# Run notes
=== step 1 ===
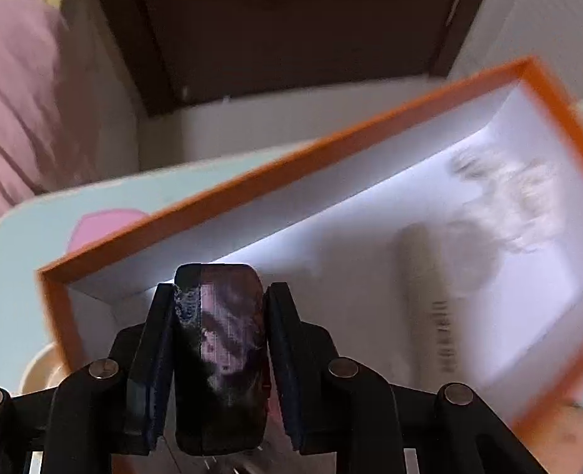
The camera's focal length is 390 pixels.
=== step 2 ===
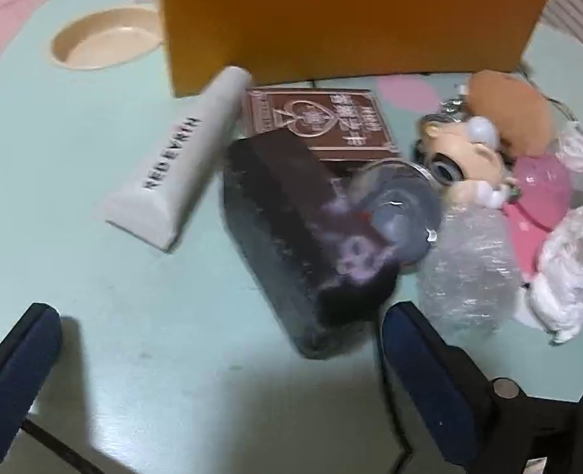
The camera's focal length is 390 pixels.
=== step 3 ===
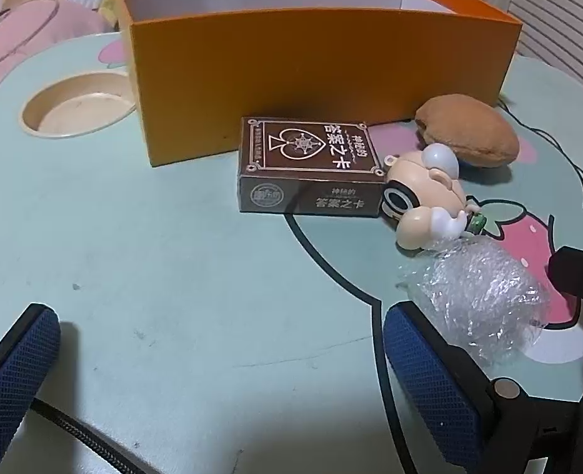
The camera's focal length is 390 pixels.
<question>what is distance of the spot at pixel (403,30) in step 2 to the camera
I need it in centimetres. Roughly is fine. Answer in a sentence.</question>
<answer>The camera is separated from the spot at pixel (403,30) in step 2 by 17 centimeters.</answer>
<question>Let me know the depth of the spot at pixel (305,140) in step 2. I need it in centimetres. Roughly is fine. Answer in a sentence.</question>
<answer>The range from the camera to the spot at pixel (305,140) in step 2 is 13 centimeters.</answer>
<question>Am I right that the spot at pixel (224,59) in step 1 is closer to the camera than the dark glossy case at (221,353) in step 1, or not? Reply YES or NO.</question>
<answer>NO</answer>
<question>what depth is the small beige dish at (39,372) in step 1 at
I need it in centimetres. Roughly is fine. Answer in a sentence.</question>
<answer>The small beige dish at (39,372) in step 1 appears at a camera distance of 15 centimeters.</answer>
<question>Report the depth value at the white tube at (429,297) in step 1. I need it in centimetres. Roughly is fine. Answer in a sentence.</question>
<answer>The z-distance from the camera to the white tube at (429,297) in step 1 is 17 centimeters.</answer>
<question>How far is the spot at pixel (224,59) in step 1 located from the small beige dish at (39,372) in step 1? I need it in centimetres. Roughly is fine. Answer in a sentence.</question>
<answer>Measured point to point, the spot at pixel (224,59) in step 1 and the small beige dish at (39,372) in step 1 are 73 centimeters apart.</answer>
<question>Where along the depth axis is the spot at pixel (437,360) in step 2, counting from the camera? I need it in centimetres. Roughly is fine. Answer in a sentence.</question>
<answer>Along the camera's viewing axis, the spot at pixel (437,360) in step 2 is 8 centimeters out.</answer>
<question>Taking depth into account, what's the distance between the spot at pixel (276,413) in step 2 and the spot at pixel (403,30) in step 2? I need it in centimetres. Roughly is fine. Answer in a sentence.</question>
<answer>The direct distance between the spot at pixel (276,413) in step 2 and the spot at pixel (403,30) in step 2 works out to 17 centimeters.</answer>
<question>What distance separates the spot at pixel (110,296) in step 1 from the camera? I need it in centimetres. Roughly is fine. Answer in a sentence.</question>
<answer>The z-distance from the camera to the spot at pixel (110,296) in step 1 is 14 centimeters.</answer>
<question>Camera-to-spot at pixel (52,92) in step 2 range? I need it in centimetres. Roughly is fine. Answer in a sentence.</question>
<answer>Along the camera's viewing axis, the spot at pixel (52,92) in step 2 is 16 centimeters out.</answer>
